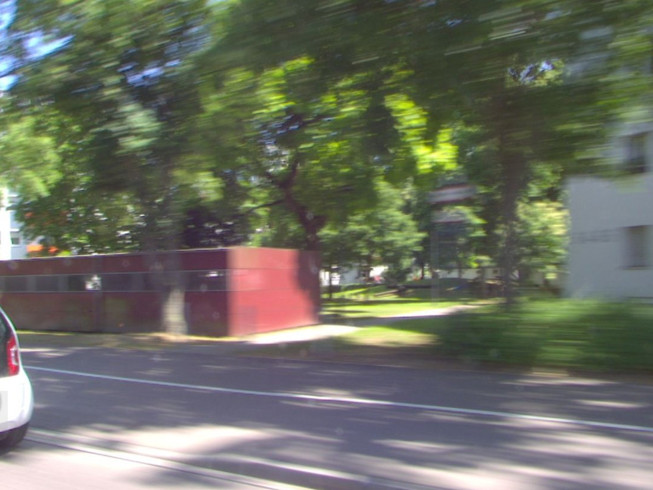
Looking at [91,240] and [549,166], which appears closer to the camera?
[549,166]

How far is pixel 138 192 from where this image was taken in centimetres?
1322

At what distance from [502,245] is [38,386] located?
7.31 metres

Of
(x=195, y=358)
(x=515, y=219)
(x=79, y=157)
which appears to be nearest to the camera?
(x=515, y=219)

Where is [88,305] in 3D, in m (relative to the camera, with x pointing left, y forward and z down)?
(7.17, 16.90, 1.74)

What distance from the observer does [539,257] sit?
34.2 metres

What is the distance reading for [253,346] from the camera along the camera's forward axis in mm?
12450

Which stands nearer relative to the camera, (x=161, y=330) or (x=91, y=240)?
(x=161, y=330)

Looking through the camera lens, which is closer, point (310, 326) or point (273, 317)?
point (273, 317)

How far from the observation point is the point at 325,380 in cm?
814

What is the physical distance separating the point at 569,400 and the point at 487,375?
163 cm

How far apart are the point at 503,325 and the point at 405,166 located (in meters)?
15.5

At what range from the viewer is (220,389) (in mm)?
7747

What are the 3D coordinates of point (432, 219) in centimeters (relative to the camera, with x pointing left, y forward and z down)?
(-671, 3920, -158)

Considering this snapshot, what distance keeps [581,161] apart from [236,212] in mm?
18986

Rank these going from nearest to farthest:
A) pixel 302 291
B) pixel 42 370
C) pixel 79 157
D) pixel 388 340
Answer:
pixel 42 370
pixel 388 340
pixel 79 157
pixel 302 291

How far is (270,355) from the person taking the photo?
10706 millimetres

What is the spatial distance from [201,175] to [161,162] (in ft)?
6.65

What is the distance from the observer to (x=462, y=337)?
30.1 ft

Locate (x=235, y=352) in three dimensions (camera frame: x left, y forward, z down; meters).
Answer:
(1.71, 10.67, 1.92)

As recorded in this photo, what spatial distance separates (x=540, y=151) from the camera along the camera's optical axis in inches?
466

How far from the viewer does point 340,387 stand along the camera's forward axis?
302 inches

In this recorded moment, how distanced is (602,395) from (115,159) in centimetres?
1059
